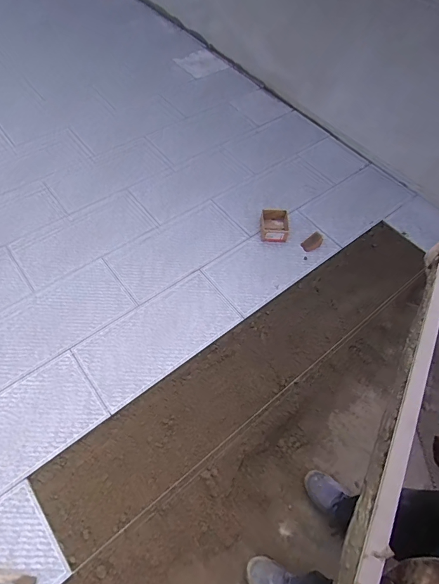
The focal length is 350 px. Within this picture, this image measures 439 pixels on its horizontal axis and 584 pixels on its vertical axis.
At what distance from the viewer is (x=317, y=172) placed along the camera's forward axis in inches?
79.58

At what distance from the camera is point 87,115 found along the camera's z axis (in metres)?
2.053

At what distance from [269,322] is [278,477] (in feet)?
1.819

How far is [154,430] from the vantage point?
1.198m

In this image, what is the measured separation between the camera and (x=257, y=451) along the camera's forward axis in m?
1.230

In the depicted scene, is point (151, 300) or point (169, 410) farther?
point (151, 300)

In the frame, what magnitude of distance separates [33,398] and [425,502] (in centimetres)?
116.3

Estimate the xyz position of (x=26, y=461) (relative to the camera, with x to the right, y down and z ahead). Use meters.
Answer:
(-0.604, 0.530, 1.103)

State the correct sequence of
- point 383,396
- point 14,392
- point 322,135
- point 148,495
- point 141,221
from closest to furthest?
point 148,495
point 14,392
point 383,396
point 141,221
point 322,135

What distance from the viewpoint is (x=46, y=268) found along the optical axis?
149.3 cm

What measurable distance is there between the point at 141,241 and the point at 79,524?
108.2cm

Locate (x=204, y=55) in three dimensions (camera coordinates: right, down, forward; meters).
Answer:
(-0.105, -1.667, 2.482)

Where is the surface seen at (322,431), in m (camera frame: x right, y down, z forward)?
(0.385, 0.522, 1.316)

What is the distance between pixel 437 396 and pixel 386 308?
0.441 meters

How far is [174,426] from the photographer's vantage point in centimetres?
120.7

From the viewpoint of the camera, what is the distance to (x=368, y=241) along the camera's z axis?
1.676 metres

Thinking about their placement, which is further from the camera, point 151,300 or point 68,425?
point 151,300

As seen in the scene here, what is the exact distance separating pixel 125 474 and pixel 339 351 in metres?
0.894

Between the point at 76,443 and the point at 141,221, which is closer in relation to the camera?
the point at 76,443

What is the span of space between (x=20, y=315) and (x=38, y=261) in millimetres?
268

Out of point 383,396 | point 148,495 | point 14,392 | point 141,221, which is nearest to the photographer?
point 148,495

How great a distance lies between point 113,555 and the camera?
1.018 metres

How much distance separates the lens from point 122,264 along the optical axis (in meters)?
1.537
